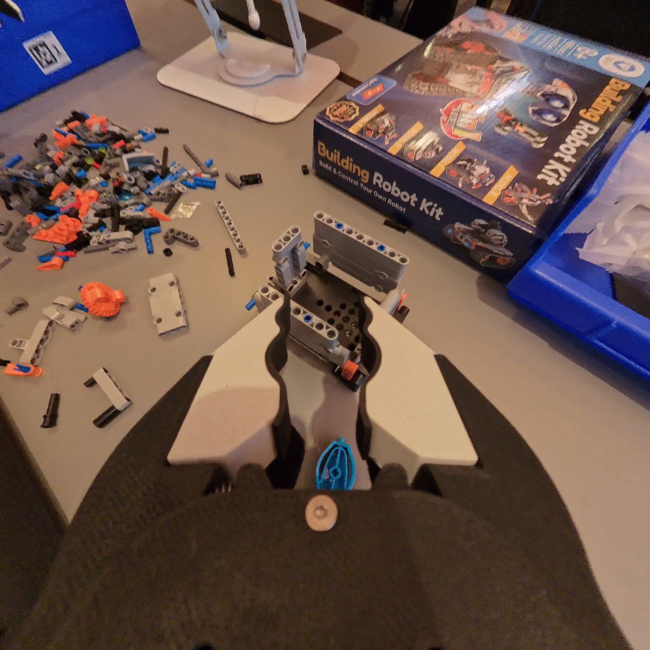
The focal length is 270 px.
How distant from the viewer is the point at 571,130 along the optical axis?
0.245 m

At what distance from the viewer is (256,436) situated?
0.067m

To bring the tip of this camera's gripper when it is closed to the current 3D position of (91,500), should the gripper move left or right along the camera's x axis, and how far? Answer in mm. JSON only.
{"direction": "left", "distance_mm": 47}

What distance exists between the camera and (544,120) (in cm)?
25.1

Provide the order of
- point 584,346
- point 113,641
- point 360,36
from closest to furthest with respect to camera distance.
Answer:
1. point 113,641
2. point 584,346
3. point 360,36

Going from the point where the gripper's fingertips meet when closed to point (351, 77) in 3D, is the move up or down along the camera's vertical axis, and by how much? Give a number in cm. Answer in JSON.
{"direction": "up", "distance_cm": 34.1}

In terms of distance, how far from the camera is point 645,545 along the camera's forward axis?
0.553 ft

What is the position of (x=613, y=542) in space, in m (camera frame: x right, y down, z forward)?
(0.180, 0.135, 0.169)

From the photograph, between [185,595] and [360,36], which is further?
[360,36]

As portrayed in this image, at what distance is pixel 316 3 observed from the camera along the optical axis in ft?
1.618

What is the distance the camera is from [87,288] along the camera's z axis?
0.216m

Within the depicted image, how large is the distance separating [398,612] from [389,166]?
26.9cm

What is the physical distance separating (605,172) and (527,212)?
4.8 cm

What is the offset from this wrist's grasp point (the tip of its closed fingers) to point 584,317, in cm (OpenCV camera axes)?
(17.9, 0.9, 3.6)

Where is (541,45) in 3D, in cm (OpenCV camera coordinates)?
(24.5, -31.6, 30.9)

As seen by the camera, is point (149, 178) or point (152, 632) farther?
point (149, 178)

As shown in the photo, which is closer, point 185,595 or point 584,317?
point 185,595

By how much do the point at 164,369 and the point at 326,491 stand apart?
0.206 meters

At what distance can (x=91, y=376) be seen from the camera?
0.697 ft

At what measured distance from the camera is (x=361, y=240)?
0.578ft

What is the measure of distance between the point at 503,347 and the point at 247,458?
228mm

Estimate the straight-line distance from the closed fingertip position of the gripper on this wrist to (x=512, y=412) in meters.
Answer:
0.167

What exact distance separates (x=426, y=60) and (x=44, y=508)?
50.7cm

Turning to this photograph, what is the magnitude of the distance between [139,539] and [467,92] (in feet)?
1.259

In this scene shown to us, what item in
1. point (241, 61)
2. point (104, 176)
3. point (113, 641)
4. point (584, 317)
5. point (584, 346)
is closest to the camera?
point (113, 641)

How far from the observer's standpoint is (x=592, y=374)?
213mm

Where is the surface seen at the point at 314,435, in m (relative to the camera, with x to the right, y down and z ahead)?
(-0.007, 0.079, 0.196)
